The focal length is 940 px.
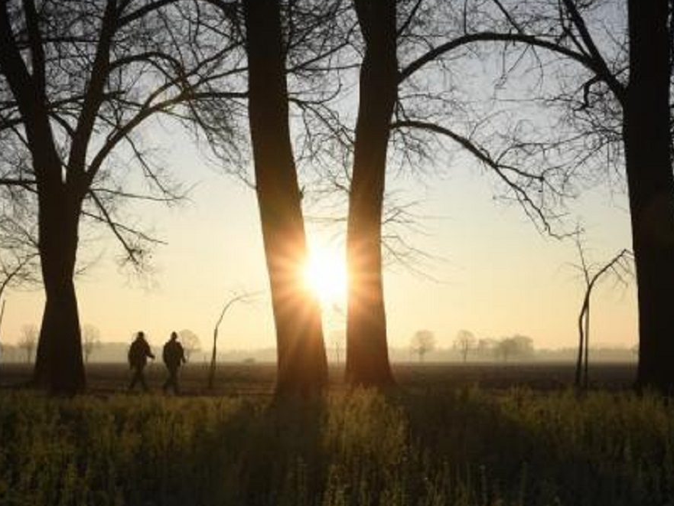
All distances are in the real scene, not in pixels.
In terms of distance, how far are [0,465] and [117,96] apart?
15.7m

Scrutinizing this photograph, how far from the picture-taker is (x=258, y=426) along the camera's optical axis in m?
7.34

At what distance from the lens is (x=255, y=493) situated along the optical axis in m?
5.83

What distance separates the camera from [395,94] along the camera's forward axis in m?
16.8

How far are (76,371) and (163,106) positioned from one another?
680 cm

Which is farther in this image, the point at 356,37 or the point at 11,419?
the point at 356,37

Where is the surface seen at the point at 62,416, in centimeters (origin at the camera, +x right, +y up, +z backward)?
(-266, -159, -898)

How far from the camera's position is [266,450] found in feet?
21.9

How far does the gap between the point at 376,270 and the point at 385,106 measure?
291 cm

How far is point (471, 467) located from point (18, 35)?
15875 mm

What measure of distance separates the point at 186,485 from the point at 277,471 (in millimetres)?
734

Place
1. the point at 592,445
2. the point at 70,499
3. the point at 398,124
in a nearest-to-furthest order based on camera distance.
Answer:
1. the point at 70,499
2. the point at 592,445
3. the point at 398,124

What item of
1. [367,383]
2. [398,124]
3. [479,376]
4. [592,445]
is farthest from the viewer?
[479,376]

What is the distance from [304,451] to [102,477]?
4.87 ft

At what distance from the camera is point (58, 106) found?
2172 cm

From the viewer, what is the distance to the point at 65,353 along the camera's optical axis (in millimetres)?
16041

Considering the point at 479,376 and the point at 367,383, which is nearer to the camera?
the point at 367,383

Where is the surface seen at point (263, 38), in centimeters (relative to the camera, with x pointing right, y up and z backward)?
(-90, 263, -1150)

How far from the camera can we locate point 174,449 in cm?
659

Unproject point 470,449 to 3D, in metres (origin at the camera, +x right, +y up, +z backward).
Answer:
(0.97, -1.44, -6.94)

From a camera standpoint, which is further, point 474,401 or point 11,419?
point 474,401

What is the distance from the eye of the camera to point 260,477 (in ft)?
20.2

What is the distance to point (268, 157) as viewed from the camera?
36.9 feet
